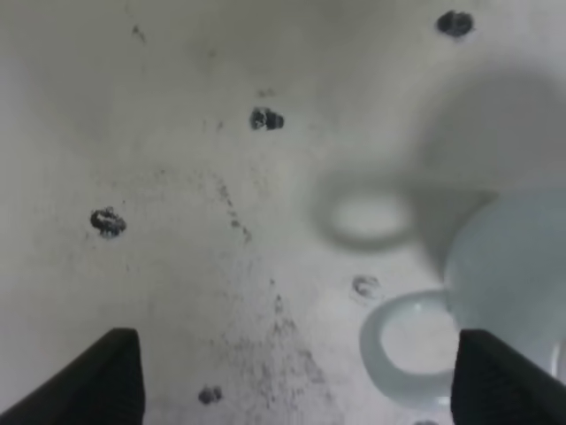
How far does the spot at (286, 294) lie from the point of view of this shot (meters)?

0.201 m

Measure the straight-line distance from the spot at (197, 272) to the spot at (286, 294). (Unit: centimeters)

3.4 cm

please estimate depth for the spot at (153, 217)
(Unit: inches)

7.3 in

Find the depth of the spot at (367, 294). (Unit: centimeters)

20.5 cm

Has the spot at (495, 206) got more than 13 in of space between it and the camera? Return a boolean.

false

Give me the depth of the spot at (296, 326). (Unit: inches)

8.1 in

